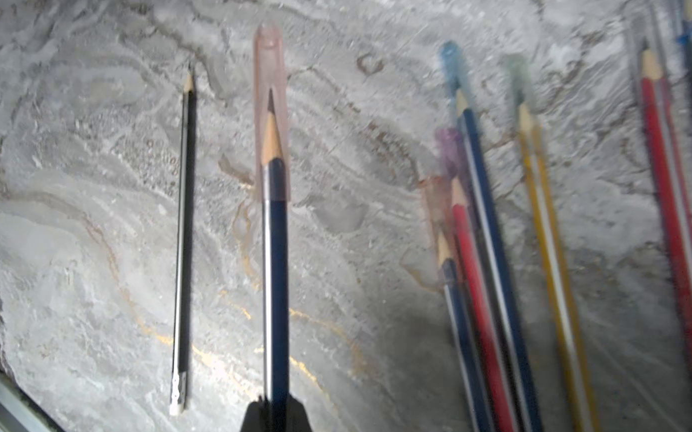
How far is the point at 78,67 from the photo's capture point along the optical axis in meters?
0.209

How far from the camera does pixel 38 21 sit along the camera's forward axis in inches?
8.75

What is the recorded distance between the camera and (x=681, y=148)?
6.70 inches

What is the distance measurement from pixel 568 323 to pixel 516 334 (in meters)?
0.020

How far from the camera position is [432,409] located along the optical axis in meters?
0.153

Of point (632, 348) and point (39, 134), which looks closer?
point (632, 348)

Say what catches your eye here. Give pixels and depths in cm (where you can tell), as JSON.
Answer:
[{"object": "dark blue pencil", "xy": [277, 276], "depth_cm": 8.8}, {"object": "bare black pencil", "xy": [183, 245], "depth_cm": 17.1}, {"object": "pinkish translucent protective cover", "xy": [270, 110]}]

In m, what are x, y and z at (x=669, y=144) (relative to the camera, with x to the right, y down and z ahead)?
(0.132, -0.027, 0.171)

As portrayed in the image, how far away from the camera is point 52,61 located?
21.3 cm

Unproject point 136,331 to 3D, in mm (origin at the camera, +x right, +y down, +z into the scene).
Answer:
(-118, 60, 168)

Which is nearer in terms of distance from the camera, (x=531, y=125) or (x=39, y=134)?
(x=531, y=125)

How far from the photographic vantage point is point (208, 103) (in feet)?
0.636

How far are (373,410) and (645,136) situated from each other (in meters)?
0.161

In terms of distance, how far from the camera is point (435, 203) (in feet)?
0.564

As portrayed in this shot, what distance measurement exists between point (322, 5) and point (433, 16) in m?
0.062

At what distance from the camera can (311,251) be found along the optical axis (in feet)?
0.559

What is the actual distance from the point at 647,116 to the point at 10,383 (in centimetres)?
35.6
